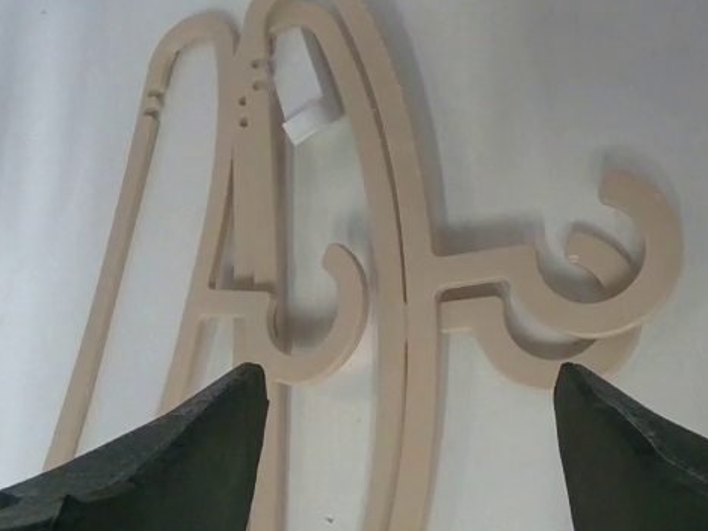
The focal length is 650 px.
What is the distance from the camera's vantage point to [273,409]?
366mm

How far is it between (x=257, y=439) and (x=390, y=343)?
199 mm

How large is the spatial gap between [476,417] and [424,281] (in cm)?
7.4

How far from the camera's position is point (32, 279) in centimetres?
51.5

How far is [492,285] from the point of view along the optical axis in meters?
0.33

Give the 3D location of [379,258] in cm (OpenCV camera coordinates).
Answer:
(1.5, -0.3, 35.6)

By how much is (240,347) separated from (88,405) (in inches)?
5.13

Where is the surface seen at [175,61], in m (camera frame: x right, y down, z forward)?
(-0.130, -0.151, 0.506)

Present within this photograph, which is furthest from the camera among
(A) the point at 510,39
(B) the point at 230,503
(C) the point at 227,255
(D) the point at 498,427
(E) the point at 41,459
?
(E) the point at 41,459

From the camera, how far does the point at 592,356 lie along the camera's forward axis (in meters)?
0.29

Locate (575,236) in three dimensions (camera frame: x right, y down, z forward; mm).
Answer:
(110, -15, 314)

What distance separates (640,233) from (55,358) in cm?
39.8

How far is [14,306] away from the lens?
1.693ft

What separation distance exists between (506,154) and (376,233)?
0.269 feet

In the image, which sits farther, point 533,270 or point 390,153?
point 390,153

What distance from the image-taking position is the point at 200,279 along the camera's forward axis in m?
0.42

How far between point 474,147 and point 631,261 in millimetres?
109

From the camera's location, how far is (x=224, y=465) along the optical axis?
0.12 meters

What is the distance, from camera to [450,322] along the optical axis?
12.91 inches

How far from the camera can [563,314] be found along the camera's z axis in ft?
0.98

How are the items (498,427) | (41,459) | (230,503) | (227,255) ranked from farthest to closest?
(41,459), (227,255), (498,427), (230,503)

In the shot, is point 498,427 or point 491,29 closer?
point 498,427

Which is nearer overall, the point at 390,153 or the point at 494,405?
the point at 494,405
